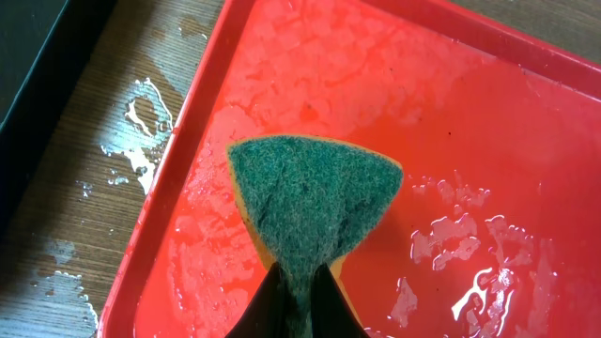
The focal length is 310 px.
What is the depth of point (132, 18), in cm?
19.5
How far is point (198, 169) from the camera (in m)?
0.19
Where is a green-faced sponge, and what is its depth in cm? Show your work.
Pixel: (315, 184)
Opposite edges: (233, 181), (349, 251)
Apparent size = √((349 − 233)² + (251 − 181)²) = 135 px
True size ≈ 4.2 cm
Distance from the camera = focal length × true size / apparent size = 310 × 4.2 / 135 = 9.6 cm
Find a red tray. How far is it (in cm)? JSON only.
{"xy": [406, 78], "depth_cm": 21.4}
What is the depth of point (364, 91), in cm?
20.9
